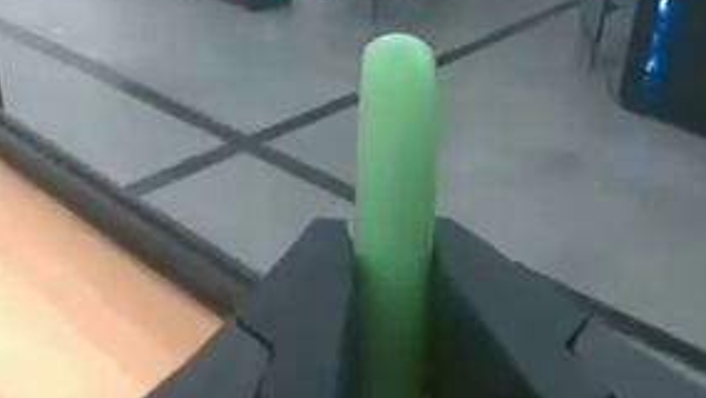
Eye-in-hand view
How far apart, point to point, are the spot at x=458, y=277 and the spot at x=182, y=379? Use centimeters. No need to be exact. ~3cm
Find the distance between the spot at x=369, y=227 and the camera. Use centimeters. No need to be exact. ~10cm
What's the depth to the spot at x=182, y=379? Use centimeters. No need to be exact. ~6cm
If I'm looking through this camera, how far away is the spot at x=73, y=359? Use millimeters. ~361mm
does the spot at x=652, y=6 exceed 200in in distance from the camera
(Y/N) N
